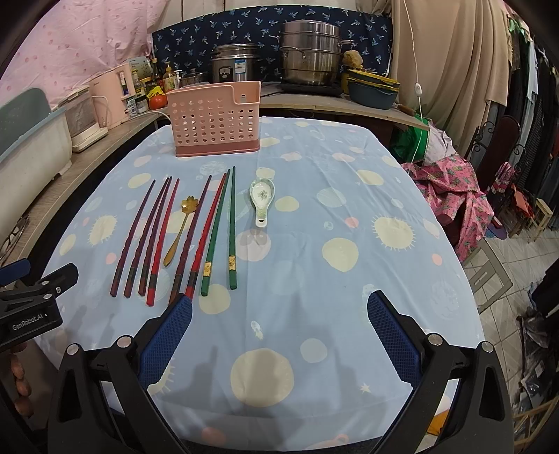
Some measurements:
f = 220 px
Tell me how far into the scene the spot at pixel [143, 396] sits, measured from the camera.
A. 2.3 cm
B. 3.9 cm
B
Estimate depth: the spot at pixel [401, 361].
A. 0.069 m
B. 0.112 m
A
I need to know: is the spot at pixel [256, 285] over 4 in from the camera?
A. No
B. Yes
B
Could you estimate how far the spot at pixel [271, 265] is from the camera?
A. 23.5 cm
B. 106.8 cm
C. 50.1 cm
A
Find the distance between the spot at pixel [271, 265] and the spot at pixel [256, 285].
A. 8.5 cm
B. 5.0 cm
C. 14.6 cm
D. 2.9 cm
D
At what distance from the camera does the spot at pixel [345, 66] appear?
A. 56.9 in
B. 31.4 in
B
